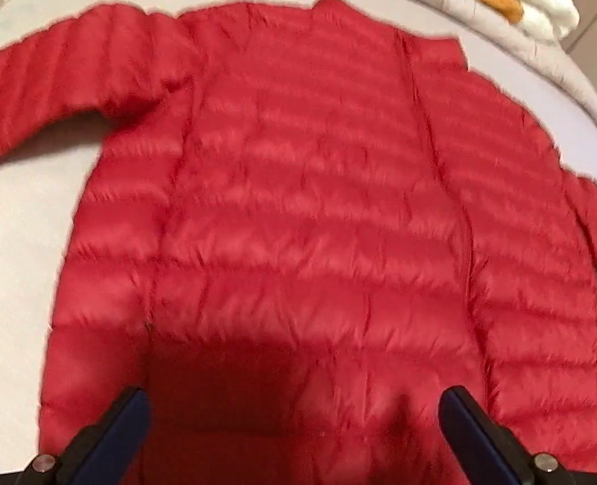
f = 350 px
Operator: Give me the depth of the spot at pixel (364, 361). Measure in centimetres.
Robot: 13.9 cm.
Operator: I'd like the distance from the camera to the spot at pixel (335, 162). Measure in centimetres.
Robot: 19.9 cm.
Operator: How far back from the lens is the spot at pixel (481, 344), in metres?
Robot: 0.162 m.
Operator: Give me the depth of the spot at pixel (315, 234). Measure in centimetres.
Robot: 16.8 cm.
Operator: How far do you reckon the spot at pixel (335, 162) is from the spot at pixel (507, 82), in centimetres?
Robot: 47.2 cm.
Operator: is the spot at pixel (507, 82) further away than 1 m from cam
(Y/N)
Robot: N.
